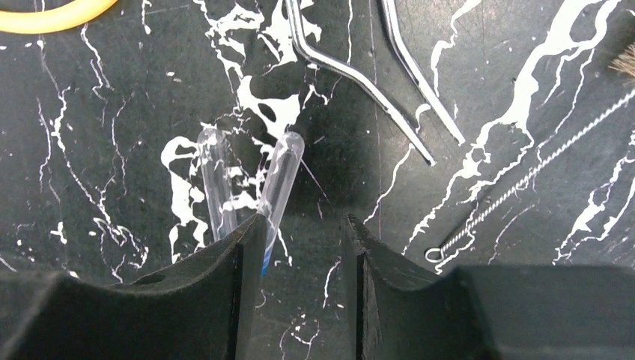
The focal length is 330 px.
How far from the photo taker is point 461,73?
0.417 ft

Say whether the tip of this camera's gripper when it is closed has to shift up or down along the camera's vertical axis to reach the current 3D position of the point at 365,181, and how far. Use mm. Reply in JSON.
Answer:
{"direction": "up", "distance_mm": 18}

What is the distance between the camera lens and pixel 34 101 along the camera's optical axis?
146 millimetres

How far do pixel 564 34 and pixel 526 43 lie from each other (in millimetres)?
13

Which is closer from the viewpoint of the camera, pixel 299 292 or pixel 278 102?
pixel 278 102

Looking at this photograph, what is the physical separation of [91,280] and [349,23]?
0.21 m

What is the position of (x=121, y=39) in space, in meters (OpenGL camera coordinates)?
(-0.079, 0.058, -0.130)

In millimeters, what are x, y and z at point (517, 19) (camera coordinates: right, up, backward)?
(72, 59, -116)

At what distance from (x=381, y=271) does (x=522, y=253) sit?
0.13 metres

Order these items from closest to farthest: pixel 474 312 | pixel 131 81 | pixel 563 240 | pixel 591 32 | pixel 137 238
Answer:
pixel 474 312
pixel 591 32
pixel 131 81
pixel 563 240
pixel 137 238

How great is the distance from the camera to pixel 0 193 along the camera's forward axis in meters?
0.17

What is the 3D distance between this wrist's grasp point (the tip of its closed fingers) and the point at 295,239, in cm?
2.9

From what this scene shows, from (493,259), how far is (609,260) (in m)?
0.06

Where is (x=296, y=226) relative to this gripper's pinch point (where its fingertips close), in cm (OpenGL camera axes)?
(-0.4, -0.5, -2.2)

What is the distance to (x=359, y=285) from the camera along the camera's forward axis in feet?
0.28

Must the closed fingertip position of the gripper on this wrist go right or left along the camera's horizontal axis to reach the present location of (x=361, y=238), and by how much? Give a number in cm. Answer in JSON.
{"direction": "right", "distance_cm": 2.2}

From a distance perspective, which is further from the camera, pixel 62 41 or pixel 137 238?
pixel 137 238

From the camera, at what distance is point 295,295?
19.8 centimetres

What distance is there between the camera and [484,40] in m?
0.12

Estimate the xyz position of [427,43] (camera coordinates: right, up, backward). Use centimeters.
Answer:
(4.1, 5.3, -12.2)

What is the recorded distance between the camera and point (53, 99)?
5.72 inches

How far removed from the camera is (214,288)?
0.07 m

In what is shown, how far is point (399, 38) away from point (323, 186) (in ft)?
0.24

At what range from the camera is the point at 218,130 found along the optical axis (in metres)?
0.15

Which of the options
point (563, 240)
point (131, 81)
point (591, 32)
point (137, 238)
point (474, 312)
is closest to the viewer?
point (474, 312)

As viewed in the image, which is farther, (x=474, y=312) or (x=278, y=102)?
(x=278, y=102)

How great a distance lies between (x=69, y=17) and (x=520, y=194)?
205 millimetres
